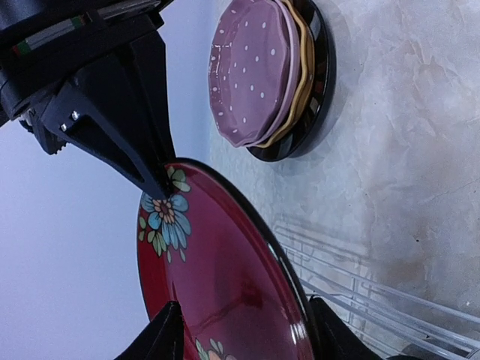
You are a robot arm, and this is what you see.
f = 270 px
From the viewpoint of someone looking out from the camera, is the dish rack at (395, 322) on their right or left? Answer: right
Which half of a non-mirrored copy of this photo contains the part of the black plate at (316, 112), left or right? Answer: right
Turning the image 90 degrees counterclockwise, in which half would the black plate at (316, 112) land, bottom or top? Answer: top
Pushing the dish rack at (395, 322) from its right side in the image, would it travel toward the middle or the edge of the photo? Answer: the middle
